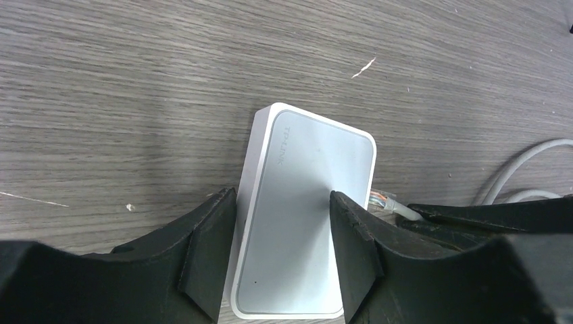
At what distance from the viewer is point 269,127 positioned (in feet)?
0.43

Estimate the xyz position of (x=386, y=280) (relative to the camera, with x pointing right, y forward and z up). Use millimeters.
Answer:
(23, 66, -27)

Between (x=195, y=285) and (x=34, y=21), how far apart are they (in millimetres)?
124

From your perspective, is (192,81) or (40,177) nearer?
(40,177)

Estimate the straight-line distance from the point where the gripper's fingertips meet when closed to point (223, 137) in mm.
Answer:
44

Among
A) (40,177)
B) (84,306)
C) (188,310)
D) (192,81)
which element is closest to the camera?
(84,306)

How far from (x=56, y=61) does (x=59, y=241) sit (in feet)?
0.25

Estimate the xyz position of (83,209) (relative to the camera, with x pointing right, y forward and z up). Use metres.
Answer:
(-0.087, 0.124, -0.020)

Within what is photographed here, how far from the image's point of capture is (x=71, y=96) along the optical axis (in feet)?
0.40

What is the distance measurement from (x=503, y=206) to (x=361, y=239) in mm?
116

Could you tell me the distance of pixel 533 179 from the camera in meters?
0.29

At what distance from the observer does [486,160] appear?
253mm

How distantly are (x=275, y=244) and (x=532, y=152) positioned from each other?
0.956ft

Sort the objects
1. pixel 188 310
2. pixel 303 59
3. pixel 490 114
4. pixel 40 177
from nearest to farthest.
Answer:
pixel 188 310
pixel 40 177
pixel 303 59
pixel 490 114

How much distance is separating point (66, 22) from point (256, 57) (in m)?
0.09

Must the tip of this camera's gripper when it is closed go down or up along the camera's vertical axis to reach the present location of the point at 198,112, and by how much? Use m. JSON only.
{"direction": "up", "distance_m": 0.044}

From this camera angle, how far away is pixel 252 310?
0.13 m

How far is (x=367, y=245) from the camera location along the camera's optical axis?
8.1cm

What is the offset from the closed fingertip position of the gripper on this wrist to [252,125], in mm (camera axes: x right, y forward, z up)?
(-15, 4, 38)

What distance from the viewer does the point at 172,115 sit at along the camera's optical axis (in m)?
0.14

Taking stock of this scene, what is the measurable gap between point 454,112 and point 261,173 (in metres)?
0.18

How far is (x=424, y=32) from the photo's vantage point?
21.7 centimetres

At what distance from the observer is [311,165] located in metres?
0.14

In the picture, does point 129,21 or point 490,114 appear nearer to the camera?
point 129,21

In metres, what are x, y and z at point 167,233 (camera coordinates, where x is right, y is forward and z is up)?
(-0.036, 0.088, -0.021)

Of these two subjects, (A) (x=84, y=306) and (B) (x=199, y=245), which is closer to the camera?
(A) (x=84, y=306)

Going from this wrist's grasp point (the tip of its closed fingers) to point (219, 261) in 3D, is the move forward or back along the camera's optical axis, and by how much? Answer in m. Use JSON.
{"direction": "back", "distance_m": 0.034}
